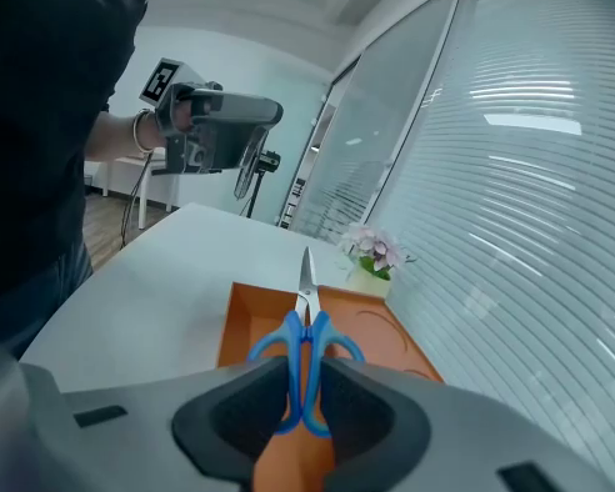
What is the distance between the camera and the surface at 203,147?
0.241 metres.
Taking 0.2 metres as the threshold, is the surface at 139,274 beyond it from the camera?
Yep.
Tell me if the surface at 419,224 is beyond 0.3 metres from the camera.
Yep.
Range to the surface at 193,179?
2.590 metres.
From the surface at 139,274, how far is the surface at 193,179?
2.961 metres.
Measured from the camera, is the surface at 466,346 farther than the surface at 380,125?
Nope.
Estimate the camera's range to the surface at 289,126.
2.406 metres.
